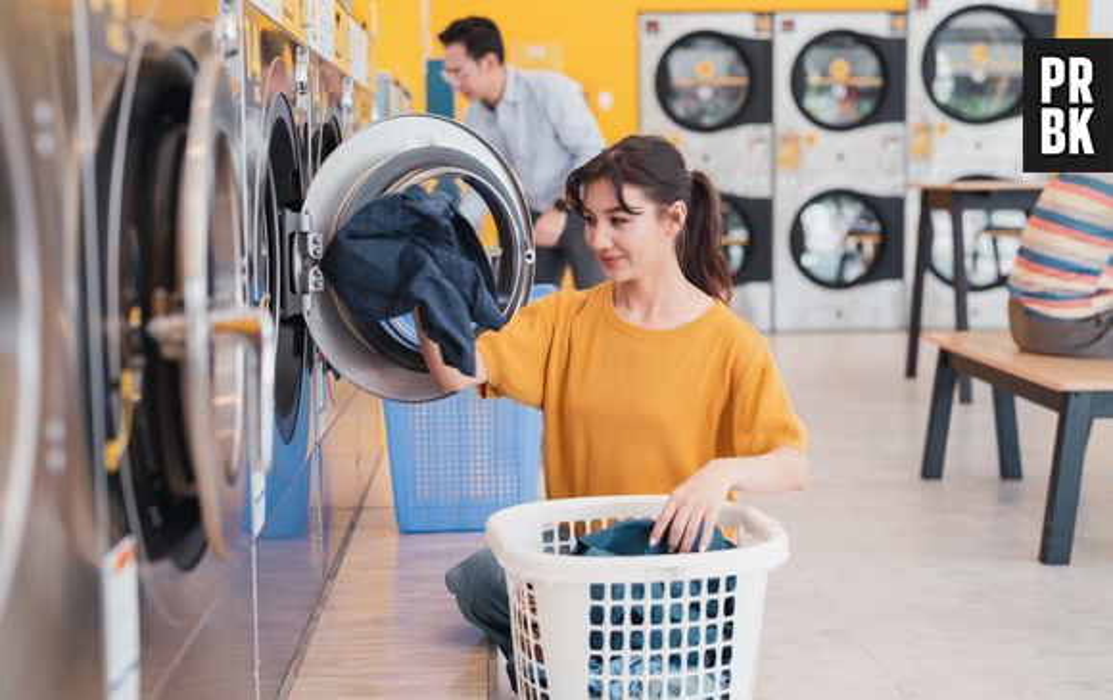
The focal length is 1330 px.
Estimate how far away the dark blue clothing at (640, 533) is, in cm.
185.8
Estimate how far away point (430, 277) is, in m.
2.08
